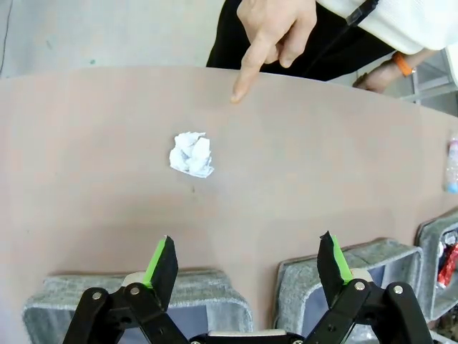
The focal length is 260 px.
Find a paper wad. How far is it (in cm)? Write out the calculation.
Pixel: (191, 155)
Endpoints: (191, 132), (191, 175)
Apparent size = 175 − 132 = 43 px
True size ≈ 5.5 cm
Depth = focal length × true size ÷ apparent size = 260 × 5.5 ÷ 43 = 33.3 cm
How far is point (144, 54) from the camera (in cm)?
117.1
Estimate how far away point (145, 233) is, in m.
0.328
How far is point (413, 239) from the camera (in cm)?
46.7
